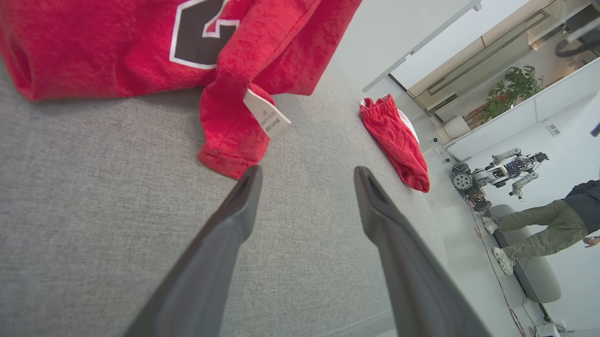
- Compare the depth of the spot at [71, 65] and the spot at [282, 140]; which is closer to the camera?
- the spot at [71, 65]
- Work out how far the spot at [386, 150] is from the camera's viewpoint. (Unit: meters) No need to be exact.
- 0.40 metres
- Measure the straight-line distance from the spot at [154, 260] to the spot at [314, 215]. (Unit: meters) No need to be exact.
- 0.13 metres
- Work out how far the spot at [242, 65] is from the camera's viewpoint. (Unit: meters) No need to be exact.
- 0.13 metres
